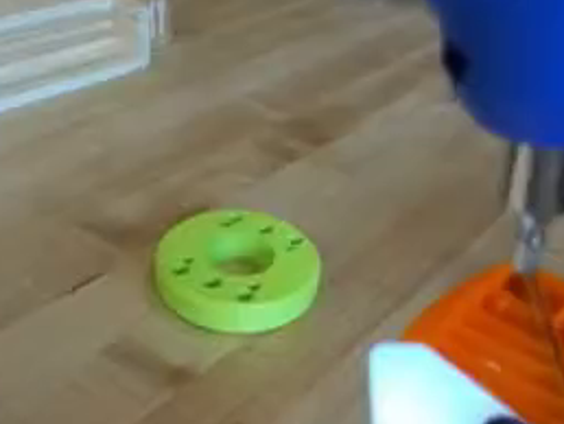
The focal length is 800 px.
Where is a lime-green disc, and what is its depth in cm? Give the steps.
Position in the image: (235, 256)
Endpoints: (154, 271), (320, 271)
Size in the image = 320 - 154 = 166 px
Actual size ~ 8.9 cm
Depth = focal length * actual size / size in the image = 800 * 8.9 / 166 = 42.9 cm
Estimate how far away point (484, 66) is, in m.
0.104
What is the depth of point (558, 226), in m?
0.541
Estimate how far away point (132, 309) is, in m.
0.421
